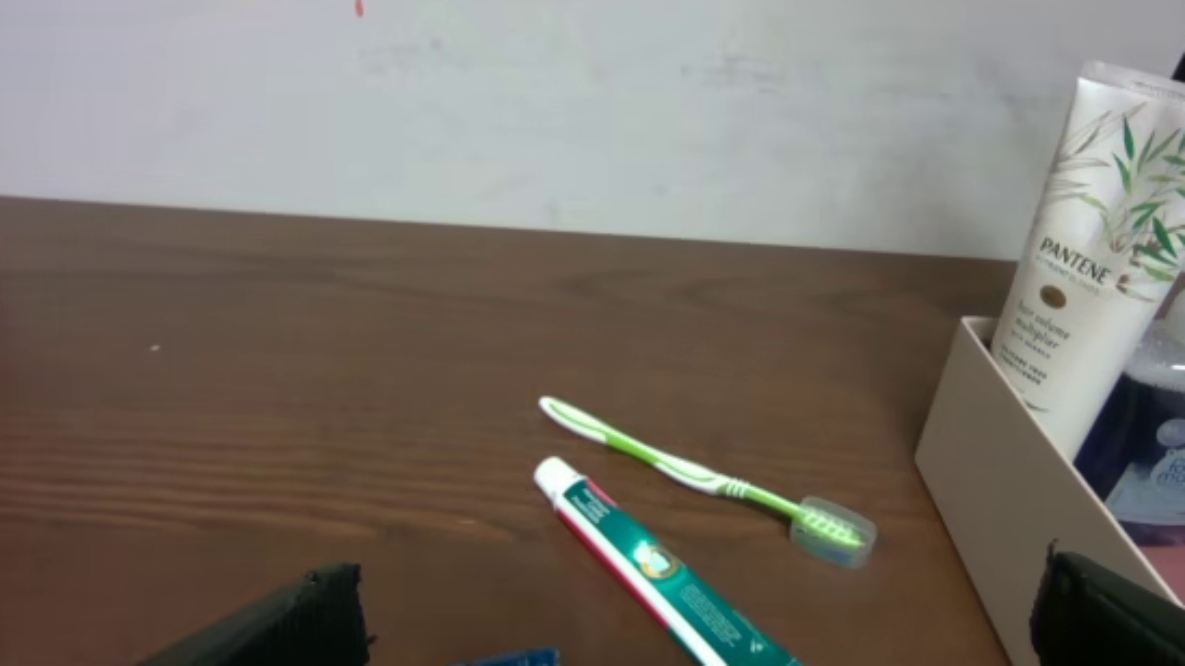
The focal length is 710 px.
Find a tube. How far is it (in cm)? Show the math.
Position in the image: (1160, 137)
Opposite edges: (1010, 379), (1184, 85)
Size in pixels = √((1184 - 1010)² + (379 - 85)²) = 342 px
Physical size ≈ 12.7 cm
Depth = focal length × physical size / size in pixels = 710 × 12.7 / 342 = 26.4 cm
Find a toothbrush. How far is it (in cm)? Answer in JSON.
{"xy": [842, 537], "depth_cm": 31.6}
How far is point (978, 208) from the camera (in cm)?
61.6
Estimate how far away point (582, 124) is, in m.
0.561
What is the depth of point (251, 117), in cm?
54.6
